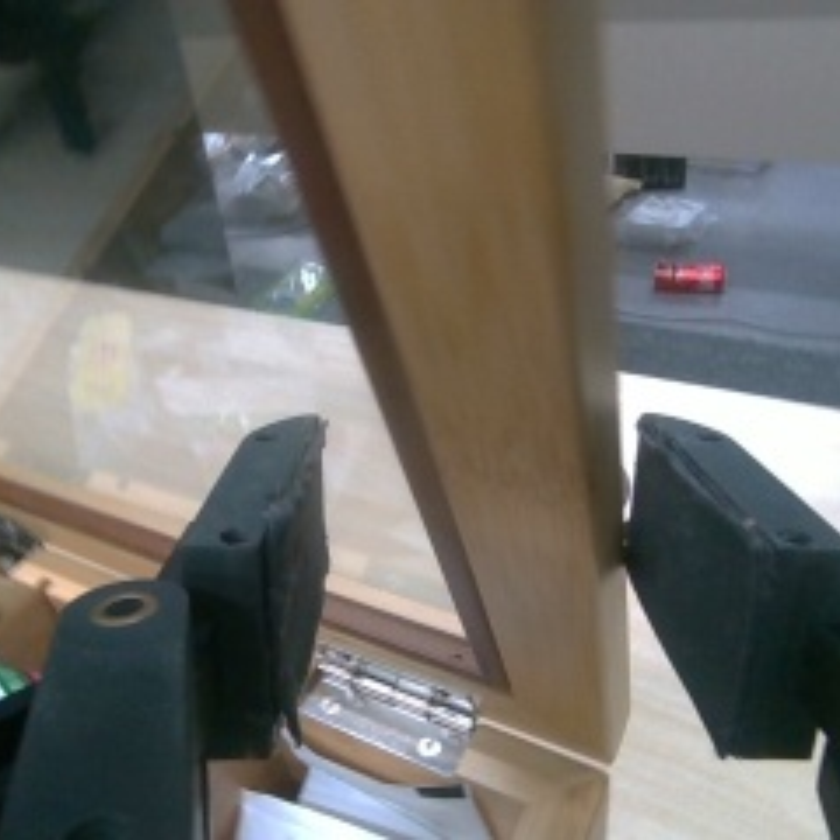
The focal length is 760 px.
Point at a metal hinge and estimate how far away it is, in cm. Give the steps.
Position in the image: (369, 701)
Opposite edges: (377, 742), (402, 673)
Apparent span = √((402 − 377)² + (742 − 673)²) = 73 px
Real span ≈ 1.5 cm
Distance = focal length × real span / apparent span = 760 × 1.5 / 73 = 15.6 cm
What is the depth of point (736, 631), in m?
0.075
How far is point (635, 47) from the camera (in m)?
1.298
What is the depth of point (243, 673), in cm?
7.6
